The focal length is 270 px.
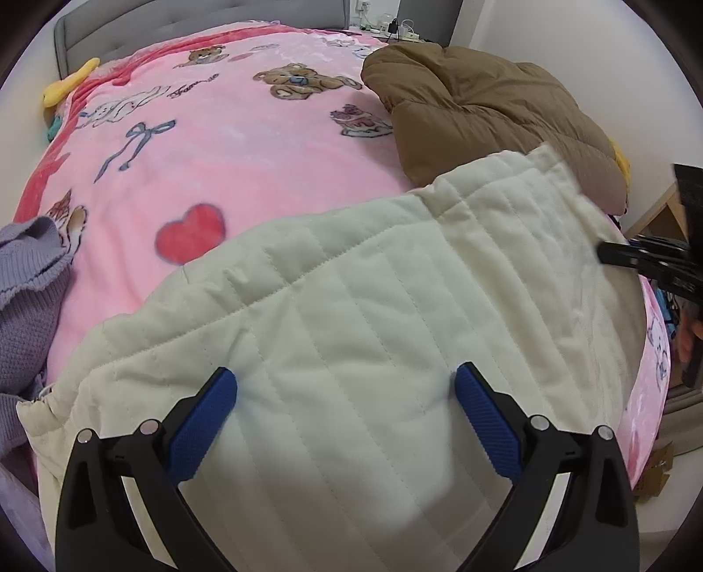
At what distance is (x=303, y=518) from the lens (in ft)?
0.267

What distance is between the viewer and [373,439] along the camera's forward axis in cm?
9.8

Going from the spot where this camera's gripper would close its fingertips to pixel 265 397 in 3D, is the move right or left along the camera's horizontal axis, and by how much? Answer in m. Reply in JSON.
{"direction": "left", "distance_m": 0.035}

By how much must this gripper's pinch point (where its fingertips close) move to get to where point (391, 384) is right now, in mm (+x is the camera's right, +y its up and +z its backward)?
(18, -2, 20)

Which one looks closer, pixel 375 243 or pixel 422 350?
pixel 422 350

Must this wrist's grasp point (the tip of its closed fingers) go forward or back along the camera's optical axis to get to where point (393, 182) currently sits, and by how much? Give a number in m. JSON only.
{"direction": "forward", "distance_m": 0.160}

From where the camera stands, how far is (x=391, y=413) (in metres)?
0.104

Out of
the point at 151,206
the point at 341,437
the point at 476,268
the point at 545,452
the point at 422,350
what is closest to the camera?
the point at 545,452

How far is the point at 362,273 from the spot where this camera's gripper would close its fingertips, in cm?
4.7

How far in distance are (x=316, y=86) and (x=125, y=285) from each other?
0.459 m

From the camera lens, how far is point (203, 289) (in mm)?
120

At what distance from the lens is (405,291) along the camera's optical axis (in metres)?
0.131

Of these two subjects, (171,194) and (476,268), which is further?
(171,194)

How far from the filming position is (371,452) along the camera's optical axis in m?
0.095

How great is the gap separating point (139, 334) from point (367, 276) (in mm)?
125

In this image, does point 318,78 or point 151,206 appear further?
point 318,78

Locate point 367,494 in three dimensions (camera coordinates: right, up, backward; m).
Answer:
(0.007, -0.078, -0.086)

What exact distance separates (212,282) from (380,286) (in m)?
0.084

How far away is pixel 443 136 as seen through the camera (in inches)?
9.29

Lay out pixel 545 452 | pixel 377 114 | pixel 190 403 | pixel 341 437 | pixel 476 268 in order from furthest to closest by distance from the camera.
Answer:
pixel 377 114, pixel 476 268, pixel 341 437, pixel 190 403, pixel 545 452

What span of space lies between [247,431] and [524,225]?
0.188 m

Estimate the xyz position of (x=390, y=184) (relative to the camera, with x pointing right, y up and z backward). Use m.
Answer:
(0.048, 0.129, -0.289)

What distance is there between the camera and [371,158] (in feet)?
1.010

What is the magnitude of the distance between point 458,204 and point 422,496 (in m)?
0.160

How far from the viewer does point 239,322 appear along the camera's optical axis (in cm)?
11.9

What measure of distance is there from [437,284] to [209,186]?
26.5 centimetres

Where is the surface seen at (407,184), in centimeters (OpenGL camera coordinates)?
(6.7, 13.1, -29.2)
